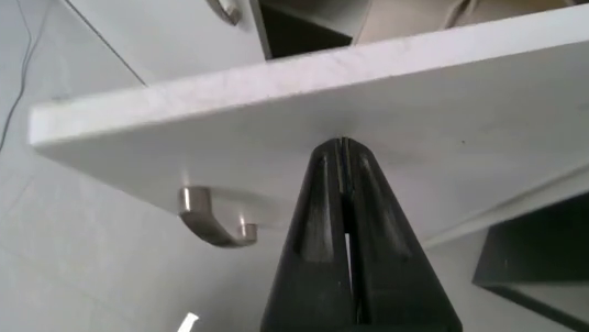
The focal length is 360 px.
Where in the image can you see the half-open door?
[428, 95]

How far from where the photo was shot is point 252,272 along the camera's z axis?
0.776m

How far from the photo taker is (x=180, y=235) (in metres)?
0.812

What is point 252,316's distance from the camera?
0.756 metres

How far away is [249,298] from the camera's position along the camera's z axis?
76.3 centimetres
